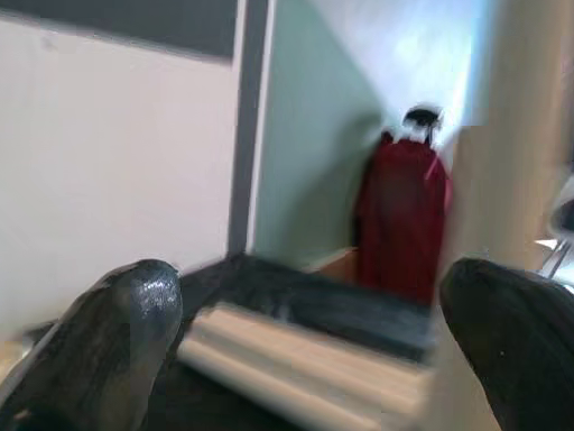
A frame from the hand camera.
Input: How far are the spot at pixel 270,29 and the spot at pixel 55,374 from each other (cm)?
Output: The distance is about 91.6 cm.
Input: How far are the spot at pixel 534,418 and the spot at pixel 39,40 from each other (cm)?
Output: The distance is about 61.7 cm.
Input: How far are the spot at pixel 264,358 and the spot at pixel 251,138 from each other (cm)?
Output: The distance is about 55.4 cm.
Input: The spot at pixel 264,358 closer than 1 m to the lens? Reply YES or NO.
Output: YES.
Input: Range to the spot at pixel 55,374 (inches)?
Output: I'd estimate 2.3 in.
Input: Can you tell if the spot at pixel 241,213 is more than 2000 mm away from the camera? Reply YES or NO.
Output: NO.
